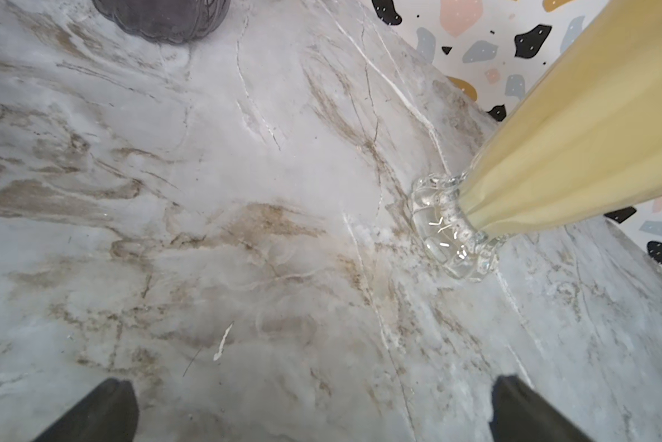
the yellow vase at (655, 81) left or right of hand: right
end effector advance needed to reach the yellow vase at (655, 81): 0.11 meters
